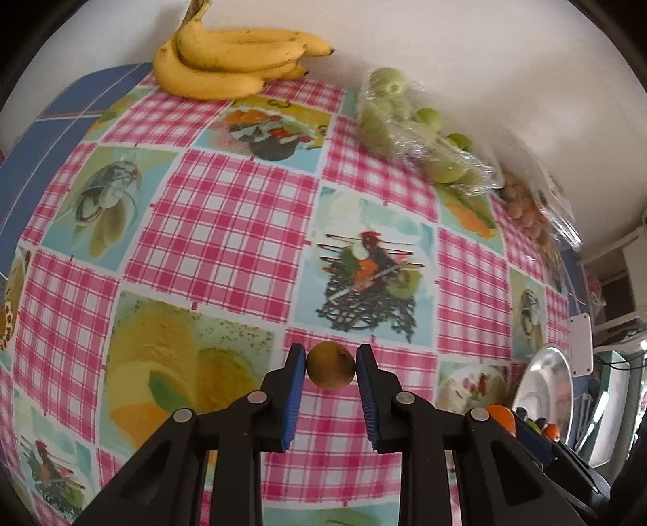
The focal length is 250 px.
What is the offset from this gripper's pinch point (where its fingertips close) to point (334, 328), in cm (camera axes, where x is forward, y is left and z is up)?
(3.6, -0.5, 0.5)

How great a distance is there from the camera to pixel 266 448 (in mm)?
63

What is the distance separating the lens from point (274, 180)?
0.19m

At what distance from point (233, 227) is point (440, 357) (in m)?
0.19

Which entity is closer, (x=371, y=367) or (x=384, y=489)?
(x=371, y=367)

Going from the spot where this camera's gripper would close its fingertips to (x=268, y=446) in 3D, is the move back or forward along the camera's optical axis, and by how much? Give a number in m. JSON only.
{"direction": "back", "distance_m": 0.067}

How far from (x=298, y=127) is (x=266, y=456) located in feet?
0.93

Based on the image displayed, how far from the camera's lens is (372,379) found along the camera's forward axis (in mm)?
93

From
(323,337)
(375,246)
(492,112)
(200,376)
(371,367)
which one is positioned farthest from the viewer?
(492,112)

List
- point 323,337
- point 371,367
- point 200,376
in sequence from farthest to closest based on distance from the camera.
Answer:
point 323,337
point 200,376
point 371,367

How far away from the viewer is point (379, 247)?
198mm

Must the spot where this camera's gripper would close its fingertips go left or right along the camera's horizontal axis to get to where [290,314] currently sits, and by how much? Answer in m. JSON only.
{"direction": "left", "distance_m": 0.024}

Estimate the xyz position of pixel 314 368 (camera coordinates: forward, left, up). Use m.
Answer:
(0.116, 0.006, -0.041)

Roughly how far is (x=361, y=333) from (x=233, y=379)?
0.301 feet

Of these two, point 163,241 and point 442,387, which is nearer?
point 163,241

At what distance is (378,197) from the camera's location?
0.21m

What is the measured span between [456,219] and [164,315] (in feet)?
0.93

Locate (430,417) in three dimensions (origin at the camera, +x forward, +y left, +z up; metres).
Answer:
(0.067, -0.033, -0.043)

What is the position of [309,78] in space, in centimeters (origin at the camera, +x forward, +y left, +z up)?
(25.9, 2.6, 28.9)

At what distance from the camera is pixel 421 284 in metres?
0.20

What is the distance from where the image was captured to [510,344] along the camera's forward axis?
221 mm

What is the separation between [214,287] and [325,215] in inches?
3.94

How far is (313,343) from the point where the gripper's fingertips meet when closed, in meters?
0.03

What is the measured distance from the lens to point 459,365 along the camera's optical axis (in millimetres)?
189

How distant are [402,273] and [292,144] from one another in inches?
6.05

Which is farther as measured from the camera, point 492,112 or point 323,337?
point 492,112

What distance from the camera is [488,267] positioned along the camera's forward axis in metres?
0.24
